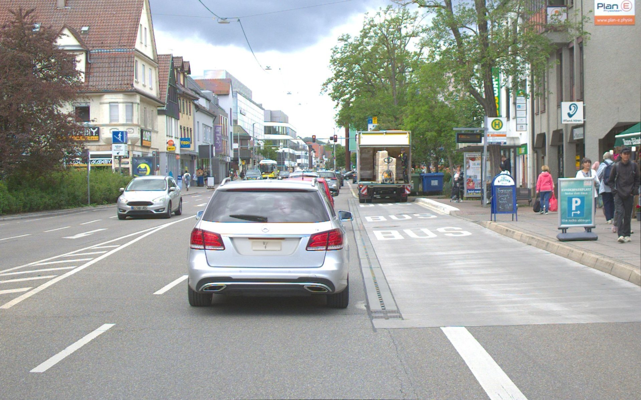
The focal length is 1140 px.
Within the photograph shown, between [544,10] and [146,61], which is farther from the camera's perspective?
[146,61]

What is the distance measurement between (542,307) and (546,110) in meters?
42.1

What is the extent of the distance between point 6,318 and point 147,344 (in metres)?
2.55

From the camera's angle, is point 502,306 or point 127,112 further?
point 127,112

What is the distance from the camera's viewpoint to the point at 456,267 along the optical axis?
18.6m

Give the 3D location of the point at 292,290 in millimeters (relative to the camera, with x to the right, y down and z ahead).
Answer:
(-261, 971, 11819)

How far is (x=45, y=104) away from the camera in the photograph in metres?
45.5

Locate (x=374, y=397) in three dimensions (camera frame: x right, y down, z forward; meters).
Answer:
(0.39, 1.39, 7.92)

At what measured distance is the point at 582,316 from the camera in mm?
12172

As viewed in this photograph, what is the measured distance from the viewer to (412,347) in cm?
1021

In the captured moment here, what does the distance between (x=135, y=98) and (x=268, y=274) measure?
6855cm

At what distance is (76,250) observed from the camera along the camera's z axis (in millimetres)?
22916

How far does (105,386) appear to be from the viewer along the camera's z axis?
8.28 metres

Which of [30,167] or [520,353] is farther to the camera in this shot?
[30,167]

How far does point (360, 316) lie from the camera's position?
12.6 meters

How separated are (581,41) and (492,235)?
16.3m

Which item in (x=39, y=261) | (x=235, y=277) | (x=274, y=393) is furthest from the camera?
(x=39, y=261)

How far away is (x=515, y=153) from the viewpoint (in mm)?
48735

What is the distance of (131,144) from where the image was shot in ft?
223

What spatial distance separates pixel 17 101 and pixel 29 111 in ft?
3.07

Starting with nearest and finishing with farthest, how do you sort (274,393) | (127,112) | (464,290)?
(274,393) → (464,290) → (127,112)

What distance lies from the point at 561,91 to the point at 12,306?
4010 centimetres

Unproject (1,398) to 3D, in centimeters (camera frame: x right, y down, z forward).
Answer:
(-217, 138, 785)
